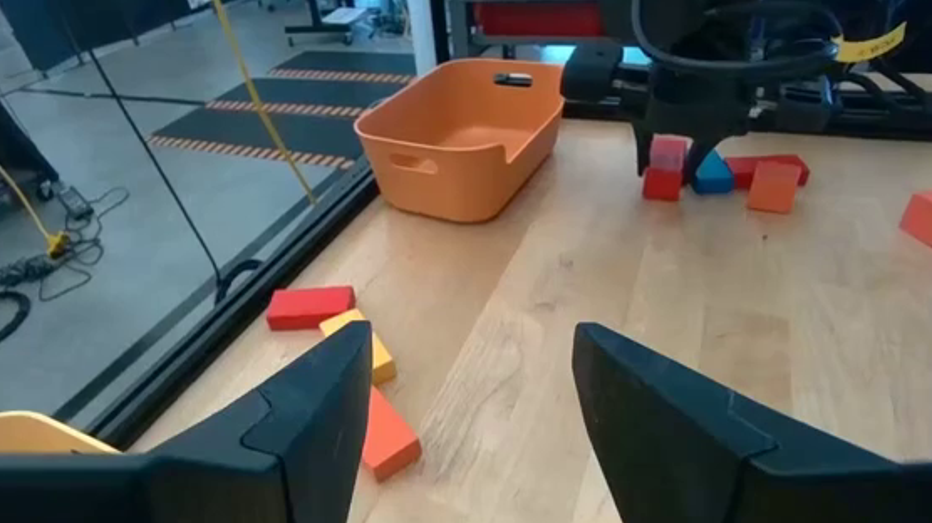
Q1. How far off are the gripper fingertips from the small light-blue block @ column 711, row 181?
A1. Something like 430 millimeters.

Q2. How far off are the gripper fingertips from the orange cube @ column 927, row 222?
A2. Something like 439 millimeters.

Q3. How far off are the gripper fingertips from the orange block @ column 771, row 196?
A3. Something like 420 millimeters.

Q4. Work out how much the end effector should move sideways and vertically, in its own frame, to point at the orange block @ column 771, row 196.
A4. The in-plane displacement from the gripper axis to the orange block @ column 771, row 196 amounts to 265 millimeters to the right and 44 millimeters down.

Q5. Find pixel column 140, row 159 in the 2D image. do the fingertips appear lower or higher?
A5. In the 2D image, the fingertips appear lower than pixel column 140, row 159.

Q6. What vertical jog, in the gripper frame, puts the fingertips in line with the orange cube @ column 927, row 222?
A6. The up/down move of the end effector in its own frame that lines it up with the orange cube @ column 927, row 222 is 49 millimeters down.

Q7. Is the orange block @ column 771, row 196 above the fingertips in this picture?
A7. Yes.

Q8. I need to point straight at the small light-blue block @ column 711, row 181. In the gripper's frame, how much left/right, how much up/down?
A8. It's 234 millimeters to the right and 39 millimeters down in the gripper's frame.

